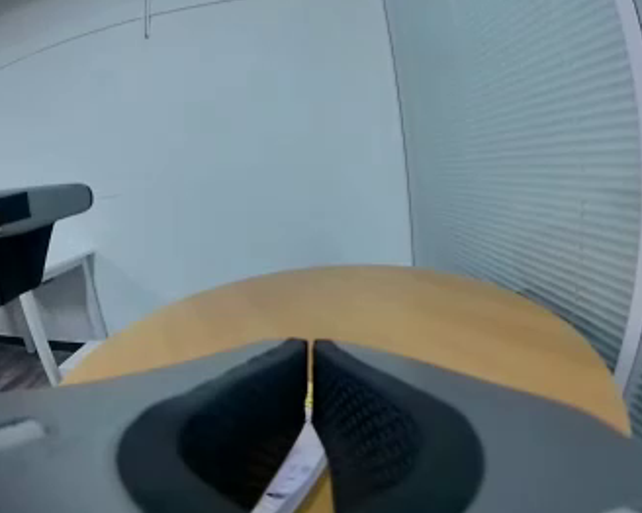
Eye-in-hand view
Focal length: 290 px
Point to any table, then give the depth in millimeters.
(351, 302), 740 millimetres
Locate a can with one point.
not in view
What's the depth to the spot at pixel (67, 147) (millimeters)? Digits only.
1492
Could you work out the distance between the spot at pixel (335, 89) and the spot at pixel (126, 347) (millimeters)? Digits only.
1580
